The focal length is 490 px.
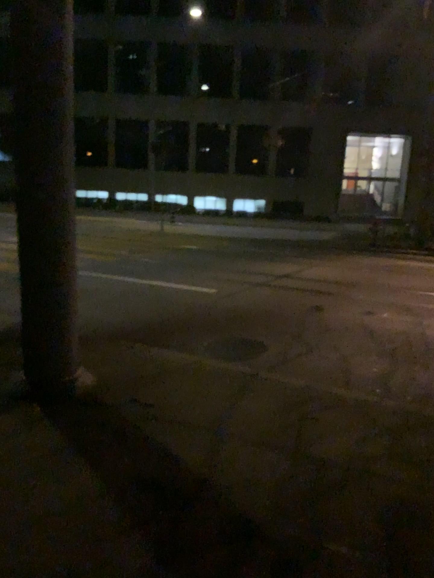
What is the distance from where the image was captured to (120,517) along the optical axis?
7.11 ft

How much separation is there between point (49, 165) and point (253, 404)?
2.18 metres

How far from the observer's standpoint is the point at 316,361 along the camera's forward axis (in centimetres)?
475

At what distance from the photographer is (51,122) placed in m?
3.23

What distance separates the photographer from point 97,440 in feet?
9.34

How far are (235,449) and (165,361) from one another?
5.77 ft

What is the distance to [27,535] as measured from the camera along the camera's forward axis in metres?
2.04

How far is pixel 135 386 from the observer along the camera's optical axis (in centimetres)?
375

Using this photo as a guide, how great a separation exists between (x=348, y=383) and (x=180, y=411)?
63.7 inches

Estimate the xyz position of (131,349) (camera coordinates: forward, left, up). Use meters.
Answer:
(4.70, 0.82, -0.65)

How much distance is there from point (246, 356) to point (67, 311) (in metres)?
1.85

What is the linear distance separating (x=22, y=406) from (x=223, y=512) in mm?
1811

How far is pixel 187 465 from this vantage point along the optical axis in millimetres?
2572

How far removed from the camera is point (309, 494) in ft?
7.68

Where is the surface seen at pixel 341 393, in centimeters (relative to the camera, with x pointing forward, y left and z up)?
(389, -100, -88)

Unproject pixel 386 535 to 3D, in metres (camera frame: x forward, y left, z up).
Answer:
(2.08, -0.73, -1.08)

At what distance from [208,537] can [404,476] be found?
3.65ft

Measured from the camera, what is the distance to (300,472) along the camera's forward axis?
2.54 meters
